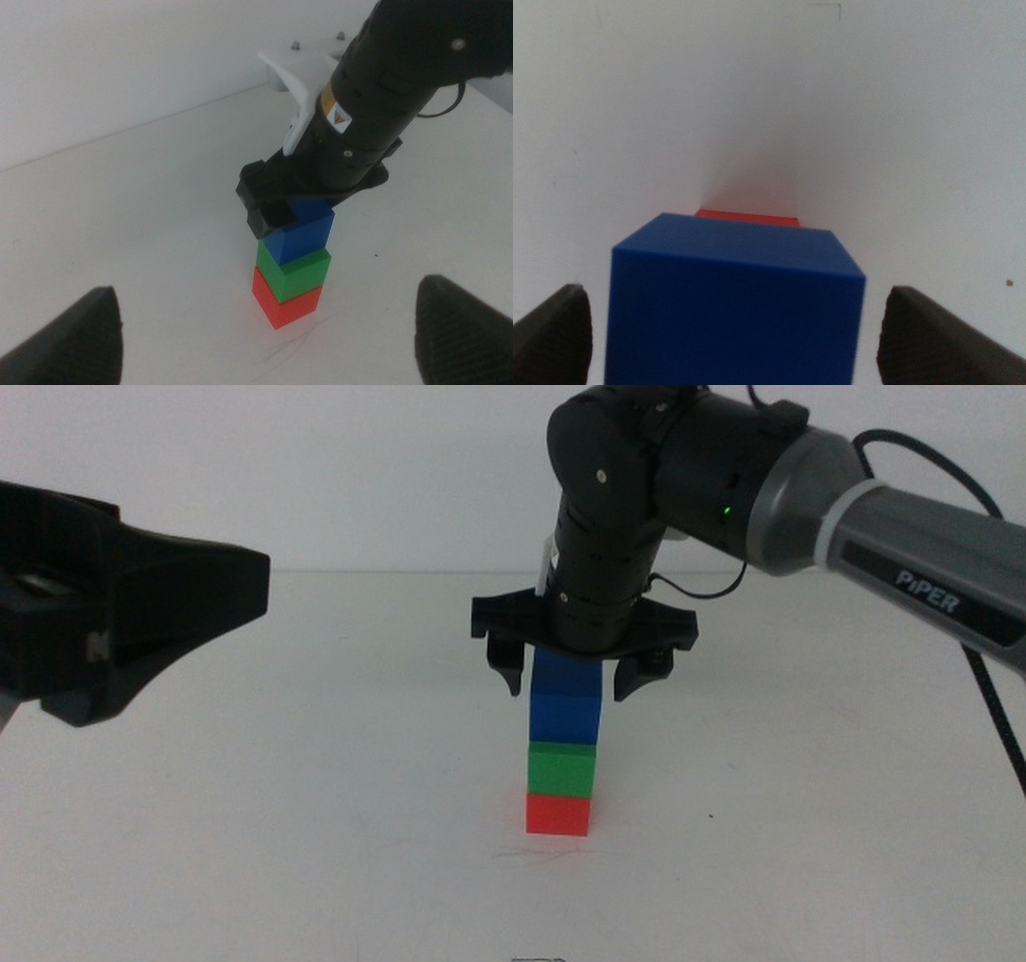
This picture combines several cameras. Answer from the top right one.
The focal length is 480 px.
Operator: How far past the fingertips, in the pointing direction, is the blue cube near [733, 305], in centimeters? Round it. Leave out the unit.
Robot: 2
